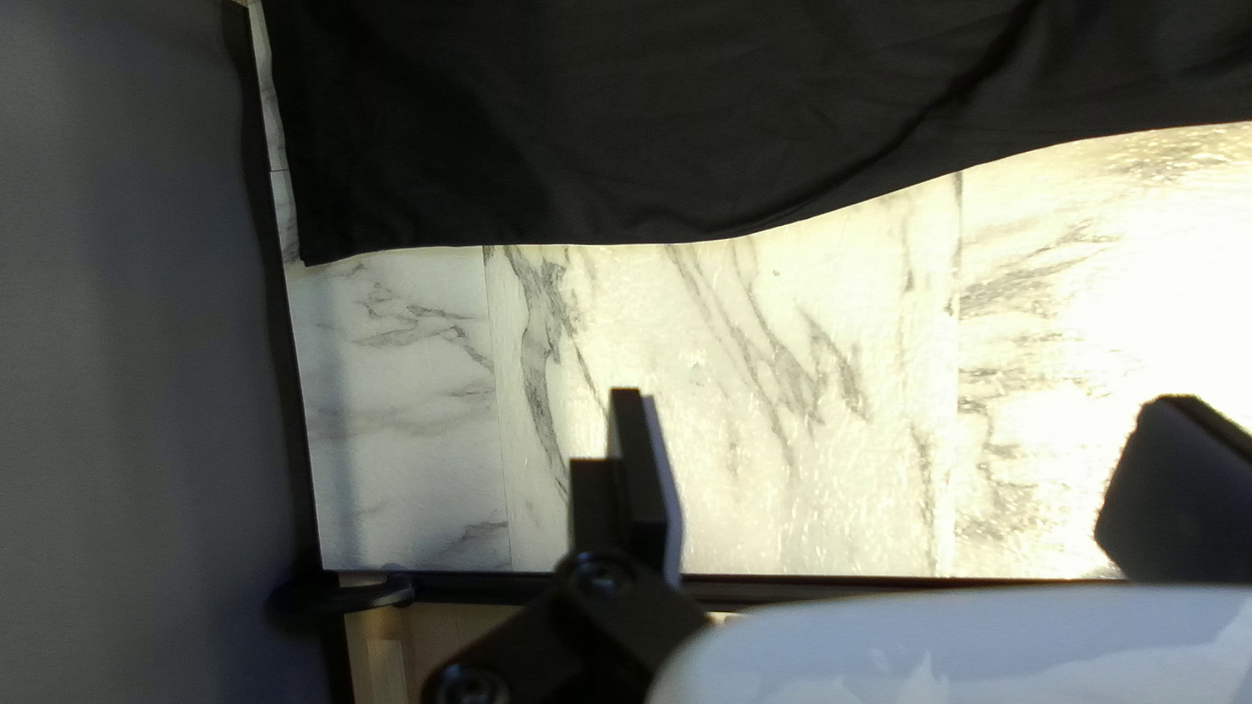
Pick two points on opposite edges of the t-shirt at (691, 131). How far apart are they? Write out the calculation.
Real size ≈ 53.9 cm
Opposite edges: (286, 131), (1138, 131)
Size in the image = 1138 − 286 = 852 px
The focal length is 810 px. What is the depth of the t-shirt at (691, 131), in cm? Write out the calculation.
Depth = focal length × real size ÷ size in the image = 810 × 53.9 ÷ 852 = 51.2 cm
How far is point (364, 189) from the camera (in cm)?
57.7
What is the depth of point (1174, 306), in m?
0.48
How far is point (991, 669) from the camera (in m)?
0.07
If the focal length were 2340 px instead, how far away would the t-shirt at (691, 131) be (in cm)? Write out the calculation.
Depth = focal length × real size ÷ size in the image = 2340 × 53.9 ÷ 852 = 148.0 cm
